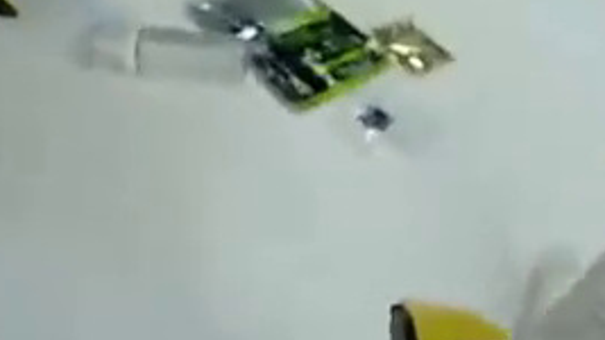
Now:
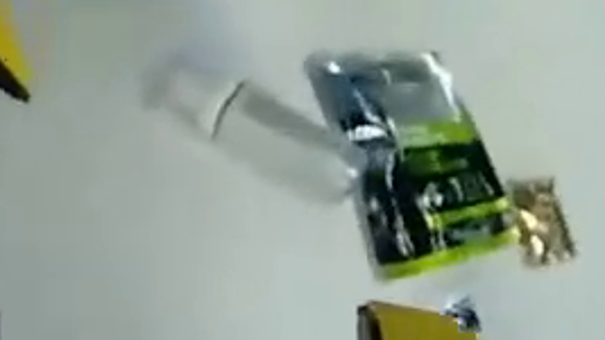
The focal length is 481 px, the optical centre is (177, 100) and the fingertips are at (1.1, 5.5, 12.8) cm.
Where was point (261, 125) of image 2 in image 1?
[166, 43]
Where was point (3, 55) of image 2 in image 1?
out of view
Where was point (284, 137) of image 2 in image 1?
[188, 47]
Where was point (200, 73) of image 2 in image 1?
[110, 35]
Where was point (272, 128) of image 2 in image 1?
[179, 44]
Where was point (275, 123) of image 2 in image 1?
[175, 39]
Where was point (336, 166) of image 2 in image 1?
[232, 57]
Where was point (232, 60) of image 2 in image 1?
[128, 22]
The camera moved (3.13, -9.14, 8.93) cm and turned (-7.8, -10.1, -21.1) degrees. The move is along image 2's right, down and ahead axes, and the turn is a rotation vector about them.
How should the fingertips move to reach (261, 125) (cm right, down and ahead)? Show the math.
Same point in image 1: (166, 43)
Lens distortion: small
Corrected for the turn = (166, 43) rotated by (7.8, 10.1, 21.1) degrees = (285, -9)
Parallax in y = -9 − 125 = -134 px
Pixels from centre = -9 − 100 = -109 px
Depth = (focal length × move down − pixels from centre × move ahead) ÷ parallax = (481 × (-9.14) − (-109) × 8.93) ÷ (-134) = (-4396.34 − (-973.37)) ÷ (-134) = -3422.97 ÷ (-134) = 25.5 cm
Right of the camera = (x − centre x) × depth ÷ focal length = (261 − 177) × 25.5 ÷ 481 = 4.5 cm
Down from the camera = (y − centre y) × depth ÷ focal length = (125 − 100) × 25.5 ÷ 481 = 1.3 cm
From the fingertips = (right, down, depth) − fingertips = (4.5, 1.3, 25.5) − (1.1, 5.5, 12.8) = (3.4, -4.2, 12.7) cm
Is that point where the fingertips would close? no
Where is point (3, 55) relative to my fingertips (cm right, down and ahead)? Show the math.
Same point in image 1: out of view, so can't triangulate
Estimated depth ≈ 17.2 cm
Right of the camera ≈ -6.6 cm
Down from the camera ≈ -1.7 cm
From the fingertips = (right, down, depth) − fingertips = (-6.6, -1.7, 17.2) − (1.1, 5.5, 12.8) = (-7.7, -7.2, 4.4) cm
Is that point where the fingertips would close? no
